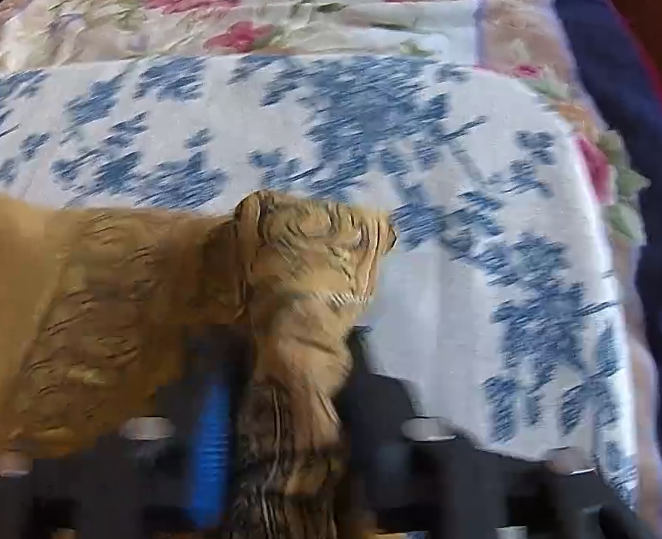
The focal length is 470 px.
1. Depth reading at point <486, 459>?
7.4cm
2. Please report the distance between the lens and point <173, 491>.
6.7cm
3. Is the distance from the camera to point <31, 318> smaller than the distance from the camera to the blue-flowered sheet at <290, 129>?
yes
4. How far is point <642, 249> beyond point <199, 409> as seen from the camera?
37.2cm
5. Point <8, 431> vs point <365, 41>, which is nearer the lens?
point <8, 431>
